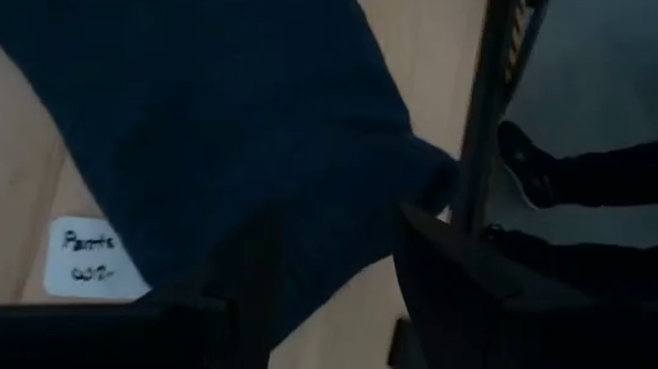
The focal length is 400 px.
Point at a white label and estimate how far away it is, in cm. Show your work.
Pixel: (93, 258)
Edges: (46, 254), (132, 262)
Size in the image = sqrt((132 - 46)**2 + (262 - 254)**2) = 86 px
Real size ~ 3.7 cm
Depth = focal length * real size / size in the image = 400 * 3.7 / 86 = 17.2 cm
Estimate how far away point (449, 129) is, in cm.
22.9
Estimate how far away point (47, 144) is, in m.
0.182
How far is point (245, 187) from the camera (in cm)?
19.4
